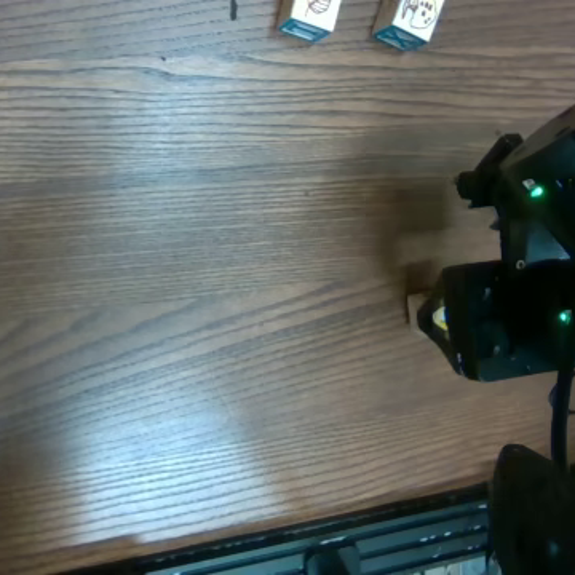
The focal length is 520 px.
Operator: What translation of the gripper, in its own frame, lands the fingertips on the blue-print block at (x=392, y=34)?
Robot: 12.0 centimeters right; 7.3 centimeters up; 31.7 centimeters forward.
